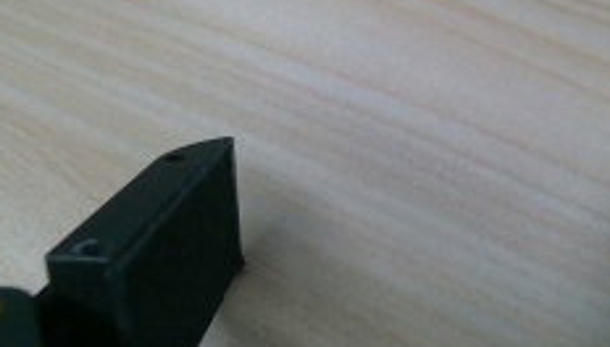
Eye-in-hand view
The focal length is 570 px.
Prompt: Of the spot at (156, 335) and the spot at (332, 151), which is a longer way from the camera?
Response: the spot at (332, 151)

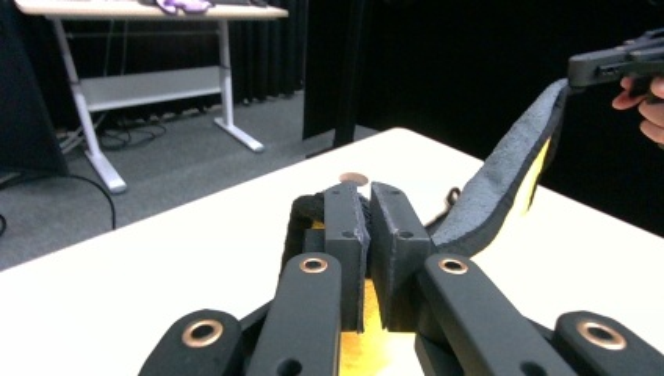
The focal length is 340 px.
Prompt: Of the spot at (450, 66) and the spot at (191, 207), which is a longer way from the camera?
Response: the spot at (450, 66)

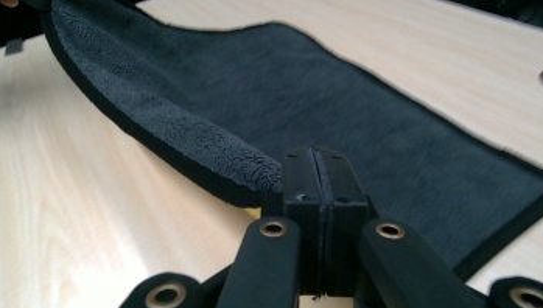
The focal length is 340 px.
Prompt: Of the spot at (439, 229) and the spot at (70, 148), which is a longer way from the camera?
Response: the spot at (70, 148)

